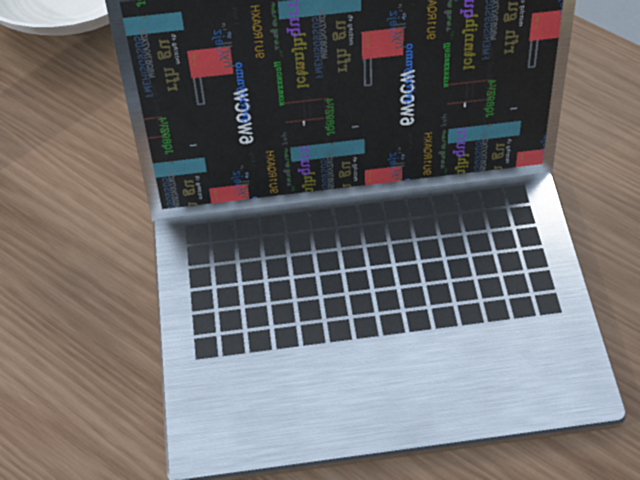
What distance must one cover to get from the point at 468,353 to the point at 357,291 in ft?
0.30

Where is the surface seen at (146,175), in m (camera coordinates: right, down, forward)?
(-0.127, -0.047, 0.718)

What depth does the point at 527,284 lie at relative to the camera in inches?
28.07

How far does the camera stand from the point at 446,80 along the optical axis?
69.6 cm

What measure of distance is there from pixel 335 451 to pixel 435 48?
283 millimetres

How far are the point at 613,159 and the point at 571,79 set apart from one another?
8.6cm

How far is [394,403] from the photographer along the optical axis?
66.8 cm

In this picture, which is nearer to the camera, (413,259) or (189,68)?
(189,68)

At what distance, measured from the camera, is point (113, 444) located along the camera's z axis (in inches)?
26.26

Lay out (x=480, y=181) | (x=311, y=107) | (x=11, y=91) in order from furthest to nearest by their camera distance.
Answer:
(x=11, y=91) > (x=480, y=181) > (x=311, y=107)

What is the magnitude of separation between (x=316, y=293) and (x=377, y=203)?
0.09 metres

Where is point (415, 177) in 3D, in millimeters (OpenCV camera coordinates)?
(73, -48, 751)

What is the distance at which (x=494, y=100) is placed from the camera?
2.338ft

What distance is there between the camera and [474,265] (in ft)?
2.37

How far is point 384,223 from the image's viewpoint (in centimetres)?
74.2

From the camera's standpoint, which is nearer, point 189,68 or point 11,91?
point 189,68

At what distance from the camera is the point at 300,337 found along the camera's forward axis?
0.69m
